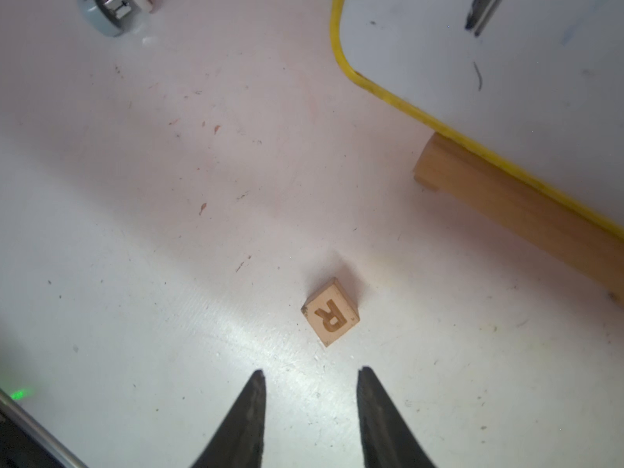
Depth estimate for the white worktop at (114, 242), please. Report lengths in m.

0.233

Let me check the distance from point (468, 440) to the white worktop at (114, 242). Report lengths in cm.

32.2

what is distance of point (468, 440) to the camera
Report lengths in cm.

19.2

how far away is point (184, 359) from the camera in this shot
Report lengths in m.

0.222

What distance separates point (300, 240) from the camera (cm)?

21.2

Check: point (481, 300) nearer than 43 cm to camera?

Yes.

